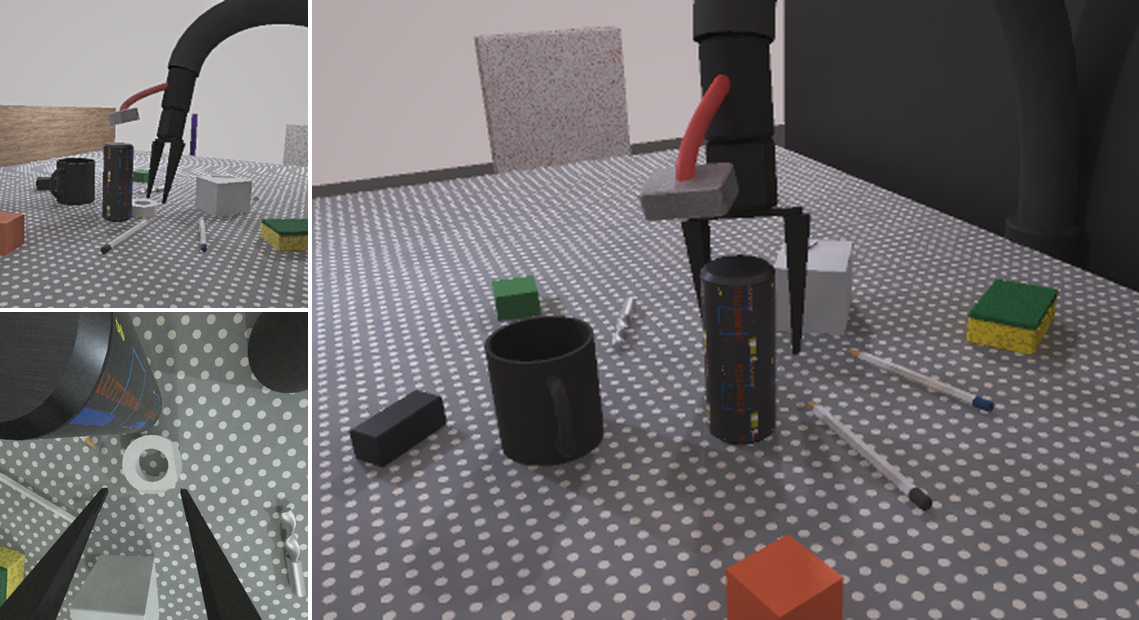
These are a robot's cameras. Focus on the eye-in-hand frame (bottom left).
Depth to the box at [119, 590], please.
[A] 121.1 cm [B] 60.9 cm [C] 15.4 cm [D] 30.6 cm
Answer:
C
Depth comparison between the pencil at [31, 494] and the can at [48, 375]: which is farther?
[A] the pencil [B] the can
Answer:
A
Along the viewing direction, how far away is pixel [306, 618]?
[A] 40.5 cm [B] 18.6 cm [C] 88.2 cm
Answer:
B
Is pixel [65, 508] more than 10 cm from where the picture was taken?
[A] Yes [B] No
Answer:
A
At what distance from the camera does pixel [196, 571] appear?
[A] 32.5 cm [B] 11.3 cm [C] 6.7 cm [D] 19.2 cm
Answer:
D
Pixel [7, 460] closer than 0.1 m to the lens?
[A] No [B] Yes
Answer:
A
